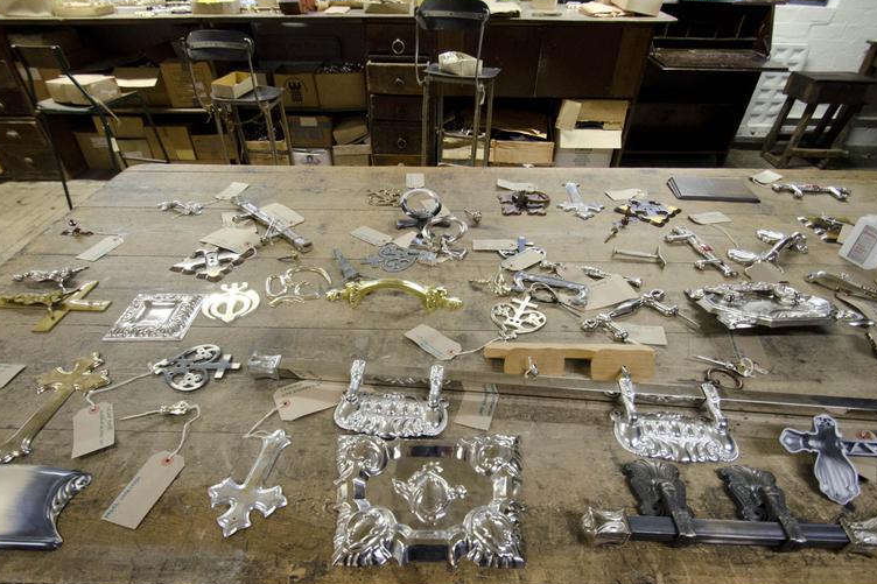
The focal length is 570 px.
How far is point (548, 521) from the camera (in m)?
0.772
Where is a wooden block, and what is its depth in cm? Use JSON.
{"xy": [563, 352], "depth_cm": 96.6}
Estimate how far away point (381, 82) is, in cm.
263.2
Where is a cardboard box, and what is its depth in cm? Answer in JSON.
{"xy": [88, 83], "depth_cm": 219.1}
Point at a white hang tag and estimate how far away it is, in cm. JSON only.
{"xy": [145, 490], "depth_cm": 77.9}
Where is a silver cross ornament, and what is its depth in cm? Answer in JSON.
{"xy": [251, 488], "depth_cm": 78.1}
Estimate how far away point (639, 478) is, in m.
0.804
